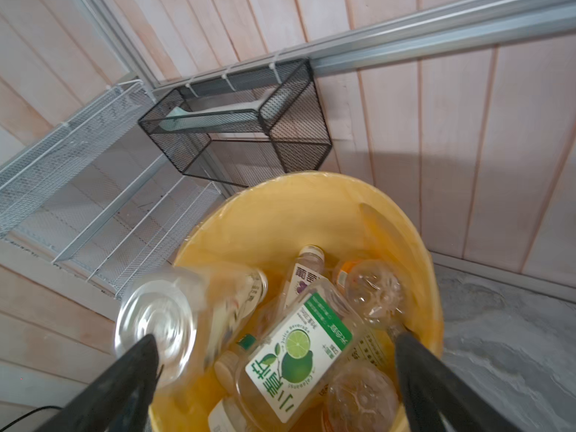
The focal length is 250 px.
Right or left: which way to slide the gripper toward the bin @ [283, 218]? right
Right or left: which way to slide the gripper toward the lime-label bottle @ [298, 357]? right
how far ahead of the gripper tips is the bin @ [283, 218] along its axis approximately 24.0 centimetres
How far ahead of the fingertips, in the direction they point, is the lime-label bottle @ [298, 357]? approximately 8.0 centimetres
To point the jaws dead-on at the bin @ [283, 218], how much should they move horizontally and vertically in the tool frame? 1.5 centimetres to the right; 8.3 centimetres down
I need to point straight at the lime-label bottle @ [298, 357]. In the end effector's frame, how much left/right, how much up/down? 2.3 centimetres to the right; 12.7 centimetres down
